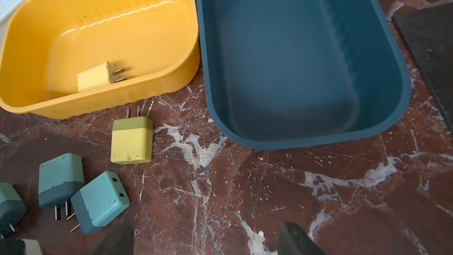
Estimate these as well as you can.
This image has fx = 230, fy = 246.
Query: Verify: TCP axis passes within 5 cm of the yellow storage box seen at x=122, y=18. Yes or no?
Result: No.
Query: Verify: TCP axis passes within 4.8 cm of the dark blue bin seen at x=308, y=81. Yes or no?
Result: No.
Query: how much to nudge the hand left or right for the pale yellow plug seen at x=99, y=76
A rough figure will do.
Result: Left: 13 cm.
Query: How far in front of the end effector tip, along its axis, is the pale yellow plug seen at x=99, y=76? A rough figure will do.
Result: 21 cm.
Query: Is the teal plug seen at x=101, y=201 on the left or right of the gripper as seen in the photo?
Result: Left.
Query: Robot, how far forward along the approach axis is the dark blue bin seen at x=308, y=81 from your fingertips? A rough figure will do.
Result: 18 cm.
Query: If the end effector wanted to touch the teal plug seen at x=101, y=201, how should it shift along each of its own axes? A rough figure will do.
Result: Left: 11 cm; down: 11 cm; forward: 11 cm.
